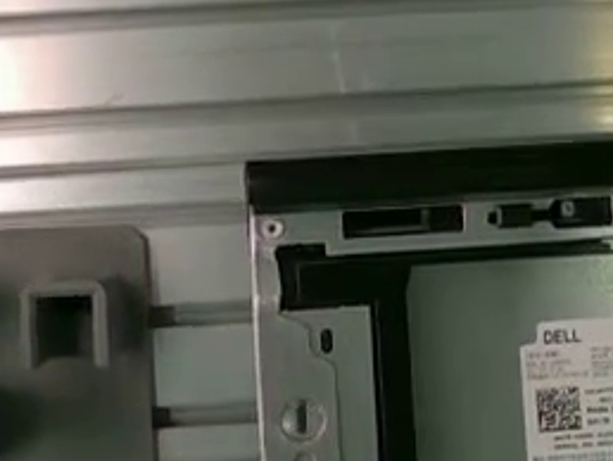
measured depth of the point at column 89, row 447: 37 centimeters
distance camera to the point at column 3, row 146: 37 centimeters
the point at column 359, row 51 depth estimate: 38 centimeters
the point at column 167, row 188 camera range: 37 centimeters
